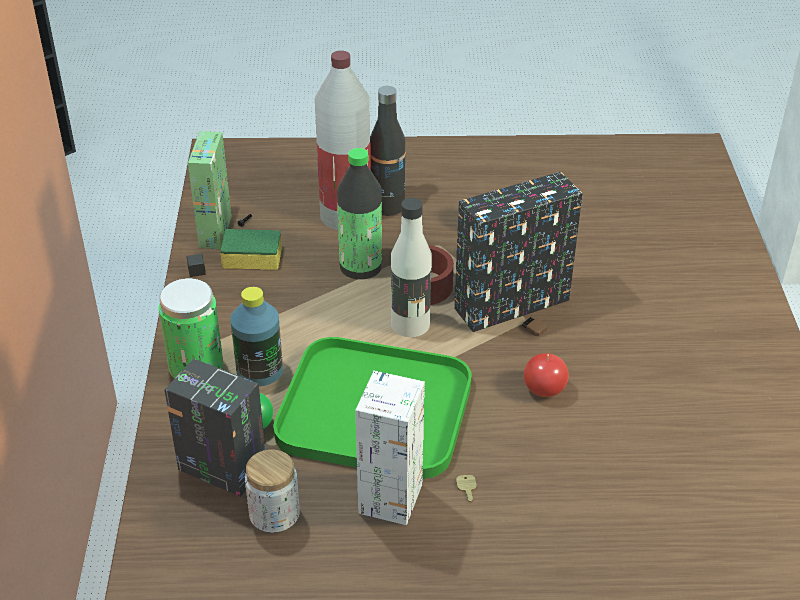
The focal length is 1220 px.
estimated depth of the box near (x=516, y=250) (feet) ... 5.9
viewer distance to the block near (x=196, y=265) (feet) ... 6.4
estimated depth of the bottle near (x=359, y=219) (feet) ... 6.2
